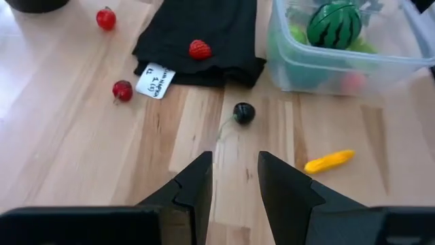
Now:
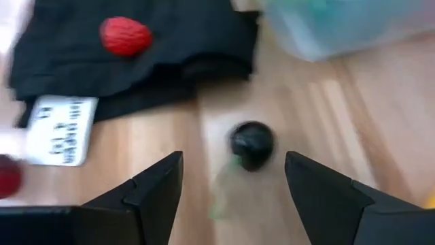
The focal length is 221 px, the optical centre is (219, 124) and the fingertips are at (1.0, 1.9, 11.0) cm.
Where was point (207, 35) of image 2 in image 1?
[240, 60]
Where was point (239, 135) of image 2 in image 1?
[239, 105]
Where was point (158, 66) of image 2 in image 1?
[214, 66]
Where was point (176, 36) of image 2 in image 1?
[224, 57]
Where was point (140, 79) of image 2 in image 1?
[202, 70]
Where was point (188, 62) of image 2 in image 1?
[228, 69]
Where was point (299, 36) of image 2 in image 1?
[281, 76]
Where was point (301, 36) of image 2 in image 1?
[282, 76]
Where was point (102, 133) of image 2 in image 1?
[173, 89]
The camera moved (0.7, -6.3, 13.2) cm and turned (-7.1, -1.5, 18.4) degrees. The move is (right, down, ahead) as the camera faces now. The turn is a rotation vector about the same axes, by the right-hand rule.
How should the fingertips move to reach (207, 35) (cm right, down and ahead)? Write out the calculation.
Same point in image 1: (240, 60)
Lens distortion: small
With the camera's turn undone = (240, 60) rotated by (7.1, 1.5, -18.4) degrees = (220, 25)
Disparity in x = 220 − 207 = 13 px
Pixels from centre = 220 − 219 = 1 px
Depth = (focal length × move right − pixels from centre × move ahead) / disparity = (221 × 0.7 − 1 × 13.2) / 13 = (154.7 − 13.2) / 13 = 141.5 / 13 = 10.9 cm
Right of the camera = (x − centre x) × depth / focal length = (207 − 219) × 10.9 / 221 = -0.6 cm
Down from the camera = (y − centre y) × depth / focal length = (35 − 124) × 10.9 / 221 = -4.4 cm
Offset = (right, down, depth) − fingertips = (-0.6, -4.4, 10.9) − (1.0, 1.9, 11.0) = (-1.6, -6.3, -0.1) cm
Would the fingertips close on that exact spot? no
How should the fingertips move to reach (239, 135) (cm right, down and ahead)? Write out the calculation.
Same point in image 1: (239, 105)
Lens distortion: small
With the camera's turn undone = (239, 105) rotated by (7.1, 1.5, -18.4) degrees = (234, 71)
Disparity in y = 71 − 135 = -64 px
Pixels from centre = 71 − 124 = -53 px
Depth = (focal length × move down − pixels from centre × move ahead) / disparity = (221 × (-6.3) − (-53) × 13.2) / (-64) = (-1392.3 − (-699.6)) / (-64) = -692.7 / (-64) = 10.8 cm
Right of the camera = (x − centre x) × depth / focal length = (239 − 219) × 10.8 / 221 = 1.0 cm
Down from the camera = (y − centre y) × depth / focal length = (135 − 124) × 10.8 / 221 = 0.5 cm
Offset = (right, down, depth) − fingertips = (1.0, 0.5, 10.8) − (1.0, 1.9, 11.0) = (0.0, -1.4, -0.2) cm
Would the fingertips close on that exact spot? maybe
